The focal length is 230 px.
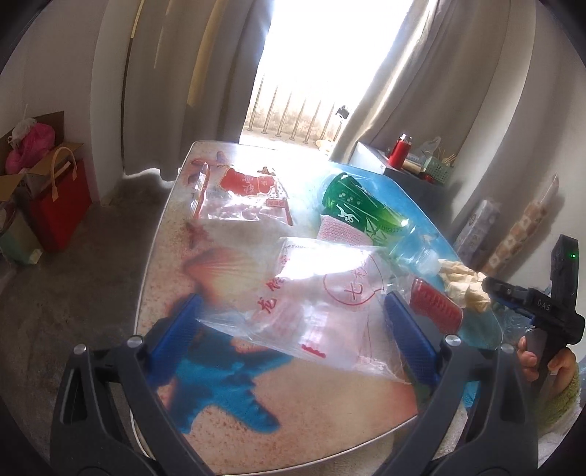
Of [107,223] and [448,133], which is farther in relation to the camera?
[448,133]

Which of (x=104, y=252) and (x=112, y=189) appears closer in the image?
(x=104, y=252)

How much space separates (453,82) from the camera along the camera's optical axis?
92.9cm

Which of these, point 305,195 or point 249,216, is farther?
point 305,195

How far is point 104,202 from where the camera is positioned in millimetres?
832

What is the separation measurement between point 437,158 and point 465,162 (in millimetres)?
261

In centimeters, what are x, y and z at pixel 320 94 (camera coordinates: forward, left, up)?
(192.8, -24.4, 138.1)

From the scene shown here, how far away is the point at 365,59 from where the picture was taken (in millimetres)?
1534

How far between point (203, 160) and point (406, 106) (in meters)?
1.260

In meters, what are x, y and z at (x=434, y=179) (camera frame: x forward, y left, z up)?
(1.210, -0.880, 0.340)

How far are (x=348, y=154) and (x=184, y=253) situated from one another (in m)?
1.341

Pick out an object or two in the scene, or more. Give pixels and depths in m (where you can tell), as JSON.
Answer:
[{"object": "red bag", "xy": [59, 205]}, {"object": "beach-print table", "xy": [293, 403], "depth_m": 0.153}]

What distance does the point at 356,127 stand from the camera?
1.264m

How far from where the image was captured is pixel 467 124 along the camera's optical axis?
1092mm

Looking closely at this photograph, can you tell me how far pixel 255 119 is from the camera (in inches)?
82.03

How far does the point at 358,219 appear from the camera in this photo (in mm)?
340

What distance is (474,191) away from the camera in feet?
3.655

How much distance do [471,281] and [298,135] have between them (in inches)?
89.67
